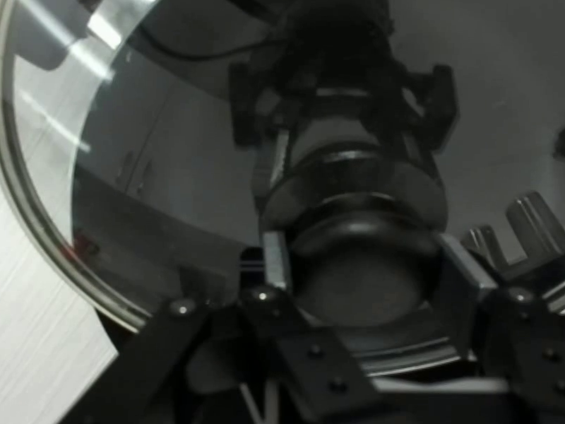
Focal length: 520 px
What is the depth value of point column 391, row 289, in inches? Just the number. 6.2
What's the 3D distance point column 359, row 203 to point column 391, row 289, in inches? Just the number. 1.1
Is point column 359, row 229 nearer to the camera than point column 436, row 403, or the other way round? point column 436, row 403
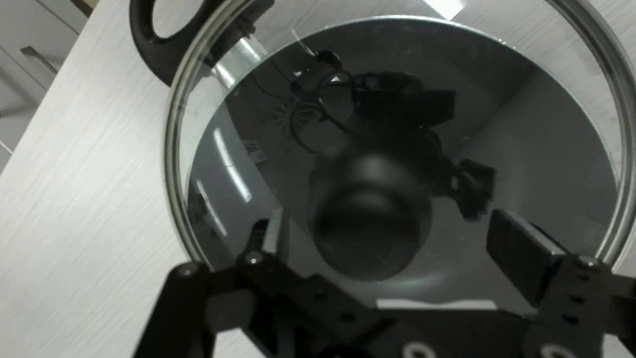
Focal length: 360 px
What is the depth value of the black knob located at column 370, row 243, in inches? Just the number. 6.3
What's the 3D distance point column 206, row 299 to the black knob located at column 370, row 243, in inches? Just the number. 3.2
Is point column 527, row 237 nearer to the camera than point column 170, row 323, or the other way round? point column 170, row 323
